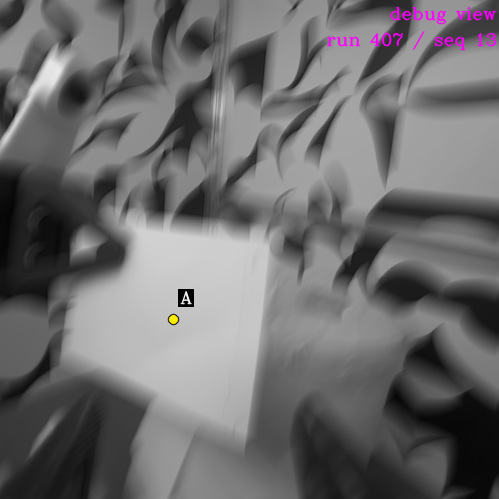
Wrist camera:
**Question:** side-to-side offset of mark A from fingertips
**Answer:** left by 1.9 cm

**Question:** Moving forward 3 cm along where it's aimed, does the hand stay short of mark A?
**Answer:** yep

